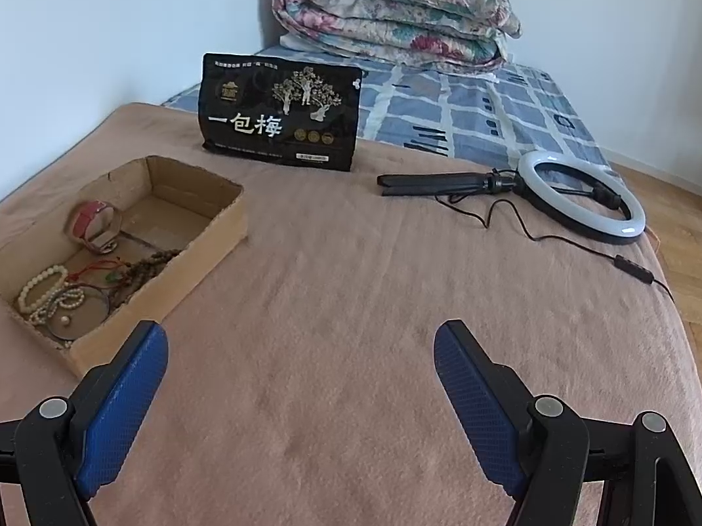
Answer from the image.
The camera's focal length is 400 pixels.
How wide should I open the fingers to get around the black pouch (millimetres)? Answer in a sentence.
To fit around the black pouch, the fingers should spread 149 mm.
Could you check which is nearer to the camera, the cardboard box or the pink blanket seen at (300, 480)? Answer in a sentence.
Weighing the cardboard box against the pink blanket seen at (300, 480) for camera distance, the nearer is the pink blanket.
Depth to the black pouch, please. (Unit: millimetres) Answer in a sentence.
The depth at the black pouch is 559 mm.
